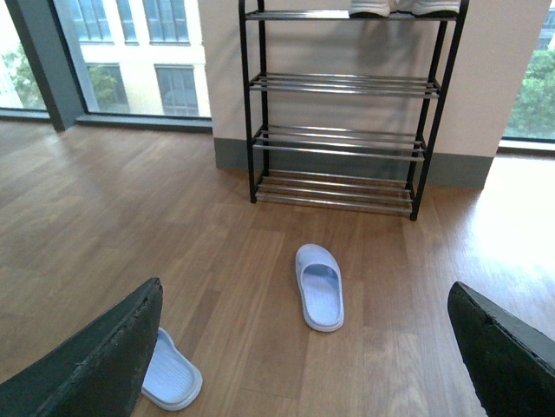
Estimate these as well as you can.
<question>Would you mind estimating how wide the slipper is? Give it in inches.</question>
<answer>4.0</answer>
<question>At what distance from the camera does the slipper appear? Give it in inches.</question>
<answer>31.7</answer>
